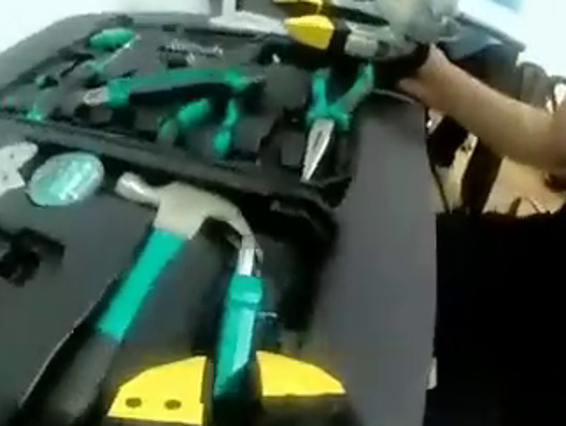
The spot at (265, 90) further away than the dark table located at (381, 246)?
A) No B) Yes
B
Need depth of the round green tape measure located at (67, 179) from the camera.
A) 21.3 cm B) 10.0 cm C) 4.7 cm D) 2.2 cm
A
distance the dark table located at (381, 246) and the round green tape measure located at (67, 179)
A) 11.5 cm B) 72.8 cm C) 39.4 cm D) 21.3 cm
D
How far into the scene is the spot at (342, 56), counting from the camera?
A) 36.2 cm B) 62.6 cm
A
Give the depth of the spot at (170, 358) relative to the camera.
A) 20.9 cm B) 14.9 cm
B
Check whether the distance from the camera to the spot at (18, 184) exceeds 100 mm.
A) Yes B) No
A
